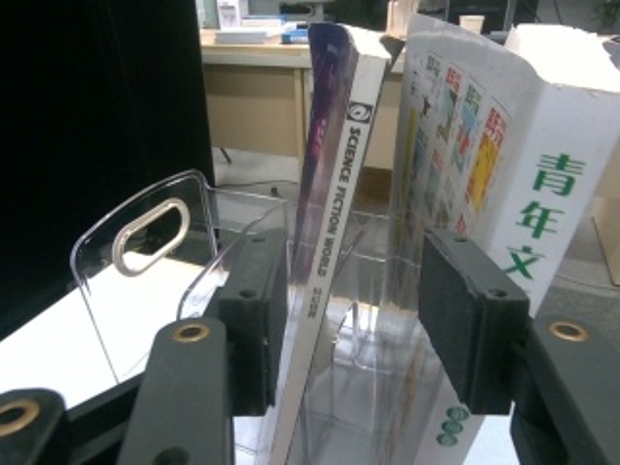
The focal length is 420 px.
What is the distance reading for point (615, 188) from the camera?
1.30m

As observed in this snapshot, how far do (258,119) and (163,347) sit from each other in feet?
5.46

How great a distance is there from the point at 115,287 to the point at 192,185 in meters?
0.11

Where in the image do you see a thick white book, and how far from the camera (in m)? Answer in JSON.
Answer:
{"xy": [527, 165], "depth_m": 0.090}

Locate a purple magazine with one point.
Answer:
(334, 183)

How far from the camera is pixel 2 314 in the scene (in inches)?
48.61

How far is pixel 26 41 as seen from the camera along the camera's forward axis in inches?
43.00

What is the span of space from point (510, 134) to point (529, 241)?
0.086 feet

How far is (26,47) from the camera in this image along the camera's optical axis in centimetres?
109.6

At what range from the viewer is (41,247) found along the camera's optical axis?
1.29 metres

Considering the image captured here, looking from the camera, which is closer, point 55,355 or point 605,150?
point 605,150

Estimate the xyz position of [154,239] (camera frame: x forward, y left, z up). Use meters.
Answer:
(0.345, 0.127, -0.006)

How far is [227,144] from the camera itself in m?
1.77

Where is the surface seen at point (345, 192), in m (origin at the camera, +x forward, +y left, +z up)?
(0.115, -0.010, 0.011)

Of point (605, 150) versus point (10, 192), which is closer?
point (605, 150)

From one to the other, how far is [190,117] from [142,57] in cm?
21.1

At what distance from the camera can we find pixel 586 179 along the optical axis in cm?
8.6

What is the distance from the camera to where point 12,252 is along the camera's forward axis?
1.21 metres

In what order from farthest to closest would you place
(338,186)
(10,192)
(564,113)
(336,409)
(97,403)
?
(10,192)
(336,409)
(338,186)
(564,113)
(97,403)
